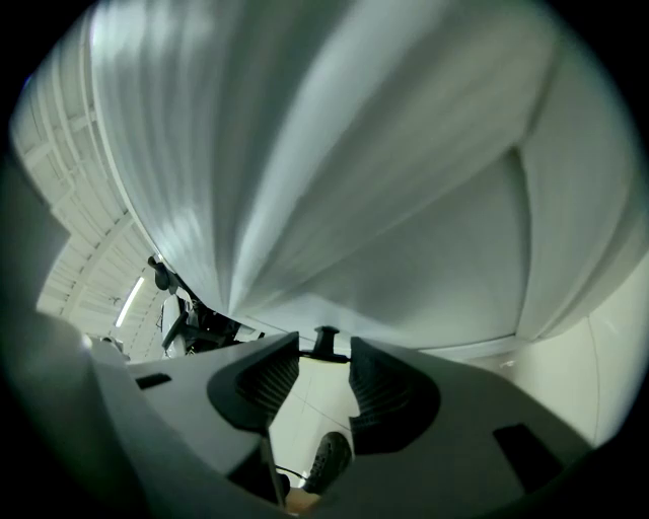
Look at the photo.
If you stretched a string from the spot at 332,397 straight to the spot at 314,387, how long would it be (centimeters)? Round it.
11 centimeters

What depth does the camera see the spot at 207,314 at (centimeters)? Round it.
76 centimeters

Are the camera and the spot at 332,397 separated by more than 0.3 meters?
Yes

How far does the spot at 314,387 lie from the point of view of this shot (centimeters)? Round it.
49 centimeters

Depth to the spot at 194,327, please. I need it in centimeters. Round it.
62 centimeters

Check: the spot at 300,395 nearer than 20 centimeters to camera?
No

